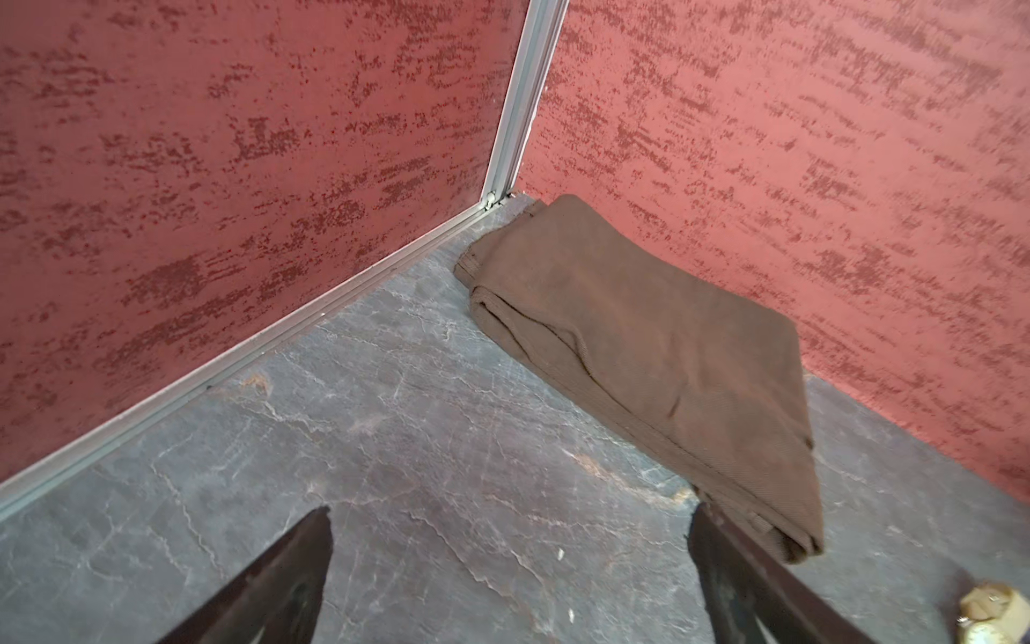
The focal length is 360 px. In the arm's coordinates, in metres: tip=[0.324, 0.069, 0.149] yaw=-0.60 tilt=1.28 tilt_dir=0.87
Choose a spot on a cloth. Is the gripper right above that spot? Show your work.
Cloth: at (677, 360)
Where the gripper would land: (426, 623)
Gap right in the image: about 0.190 m
Gap up in the image: about 0.175 m
Image right, in the arm's axes = (cos(yaw), sin(yaw)) = (cos(-0.60), sin(-0.60)) = (0.825, -0.565)
Image up, in the arm's axes = (-sin(yaw), cos(yaw)) = (0.565, 0.825)
Move = gap right * image right + gap up * image up = 0.190 * (0.825, -0.565) + 0.175 * (0.565, 0.825) = (0.256, 0.037) m
New position = tip + move = (0.324, 0.069) + (0.256, 0.037) = (0.580, 0.106) m
Length of the move = sqrt(0.256^2 + 0.037^2) = 0.259 m
Lined up (within 0.02 m)? 0.259 >= 0.02, so no
